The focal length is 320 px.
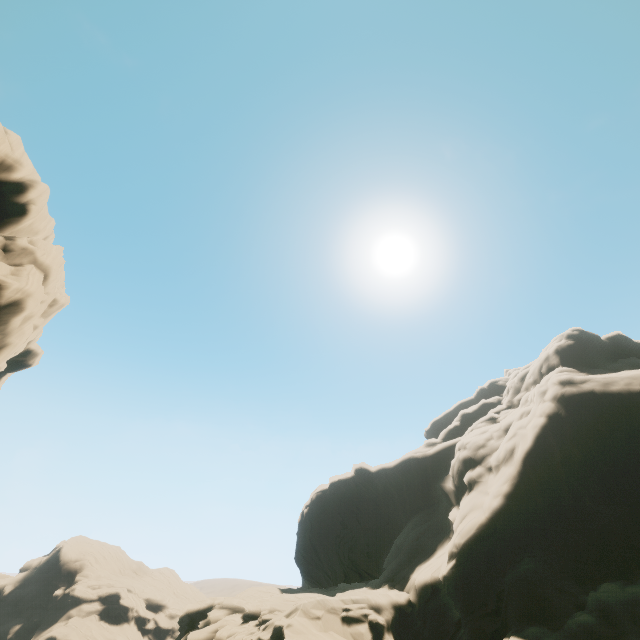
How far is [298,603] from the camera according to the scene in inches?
763

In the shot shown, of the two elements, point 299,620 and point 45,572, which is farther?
point 45,572

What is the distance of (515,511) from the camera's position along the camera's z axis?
21109mm

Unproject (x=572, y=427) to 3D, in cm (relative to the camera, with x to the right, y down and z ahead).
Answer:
(1819, 774, 2305)

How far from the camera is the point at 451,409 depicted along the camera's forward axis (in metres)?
54.4

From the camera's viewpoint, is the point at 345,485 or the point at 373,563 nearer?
the point at 373,563

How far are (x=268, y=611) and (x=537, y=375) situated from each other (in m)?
33.8

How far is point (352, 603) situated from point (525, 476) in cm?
1435

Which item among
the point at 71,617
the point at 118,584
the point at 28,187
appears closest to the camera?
the point at 28,187

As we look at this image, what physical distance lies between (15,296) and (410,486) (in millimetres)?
40064

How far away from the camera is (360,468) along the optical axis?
4056 cm

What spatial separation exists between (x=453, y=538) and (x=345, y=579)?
21482 millimetres

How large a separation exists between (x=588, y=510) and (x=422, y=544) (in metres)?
12.8

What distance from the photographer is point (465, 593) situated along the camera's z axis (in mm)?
18656

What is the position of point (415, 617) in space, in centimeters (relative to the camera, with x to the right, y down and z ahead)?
(637, 1986, 2136)

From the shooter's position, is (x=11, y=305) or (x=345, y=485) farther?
(x=345, y=485)

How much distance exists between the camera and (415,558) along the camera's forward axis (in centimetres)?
2606

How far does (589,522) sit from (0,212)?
46203 millimetres

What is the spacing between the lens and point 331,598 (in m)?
20.1

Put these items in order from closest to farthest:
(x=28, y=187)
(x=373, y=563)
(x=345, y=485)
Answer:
(x=28, y=187)
(x=373, y=563)
(x=345, y=485)

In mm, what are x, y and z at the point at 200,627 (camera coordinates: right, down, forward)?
(-9406, 24204, 25188)

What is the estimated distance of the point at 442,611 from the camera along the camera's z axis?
65.1ft

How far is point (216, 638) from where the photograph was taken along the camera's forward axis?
22859 millimetres
